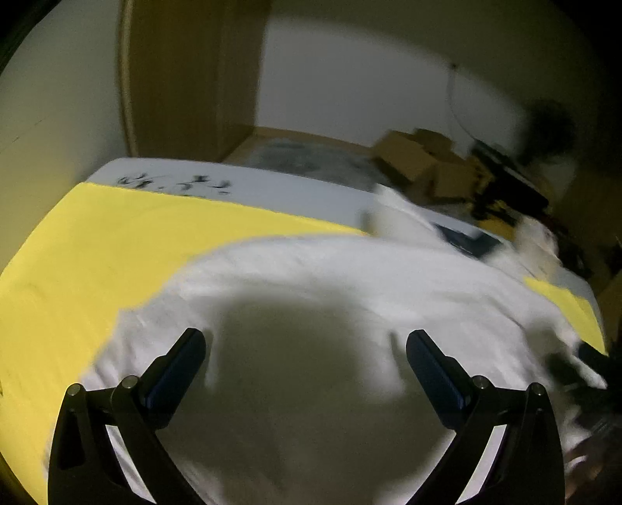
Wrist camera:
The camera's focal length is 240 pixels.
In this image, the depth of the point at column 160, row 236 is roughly two hundred fourteen millimetres.
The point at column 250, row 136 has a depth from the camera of one thousand one hundred seventy-one millimetres.
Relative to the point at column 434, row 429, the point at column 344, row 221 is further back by one hundred ninety-three millimetres.
